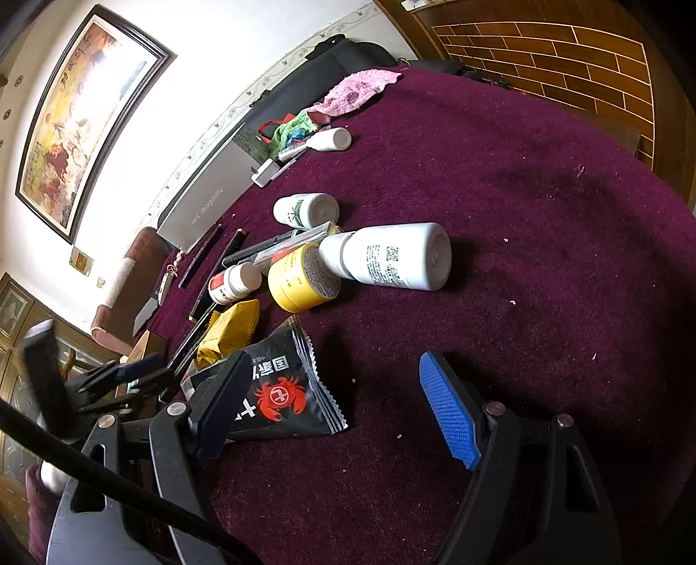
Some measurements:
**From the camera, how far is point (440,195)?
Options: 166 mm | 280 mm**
166 mm

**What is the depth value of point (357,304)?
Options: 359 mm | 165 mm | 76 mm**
165 mm

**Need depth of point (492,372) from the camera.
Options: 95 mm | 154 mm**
95 mm

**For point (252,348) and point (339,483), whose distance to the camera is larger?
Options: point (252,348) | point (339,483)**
point (252,348)

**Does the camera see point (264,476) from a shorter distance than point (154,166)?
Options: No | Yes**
Yes

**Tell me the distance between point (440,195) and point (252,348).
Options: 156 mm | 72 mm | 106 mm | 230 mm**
156 mm

